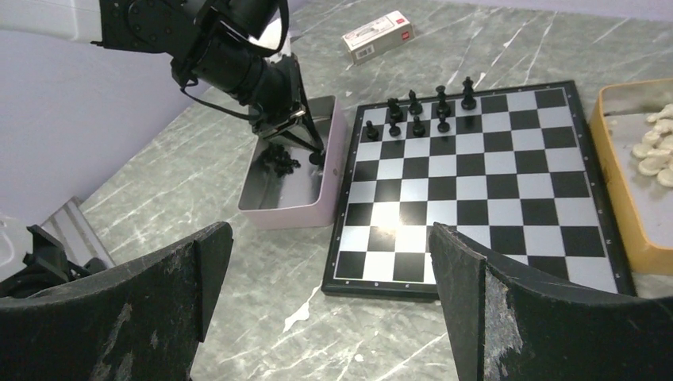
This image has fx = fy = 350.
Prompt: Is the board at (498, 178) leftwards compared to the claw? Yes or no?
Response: no

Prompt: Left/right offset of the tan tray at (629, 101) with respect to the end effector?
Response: 0.322 m right

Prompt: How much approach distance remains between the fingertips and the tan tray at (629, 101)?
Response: 0.236 m

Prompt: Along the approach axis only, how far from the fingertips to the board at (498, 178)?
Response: 0.172 m

